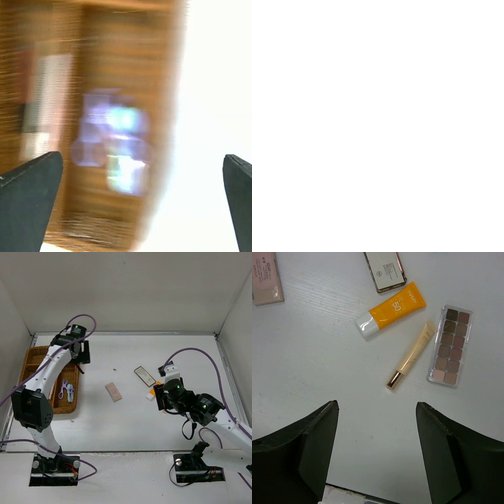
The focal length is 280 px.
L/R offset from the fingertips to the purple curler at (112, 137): Left by 0.04 m
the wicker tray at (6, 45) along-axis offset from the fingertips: 0.18 m
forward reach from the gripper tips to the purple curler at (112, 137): 0.11 m
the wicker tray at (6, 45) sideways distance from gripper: Left by 0.15 m
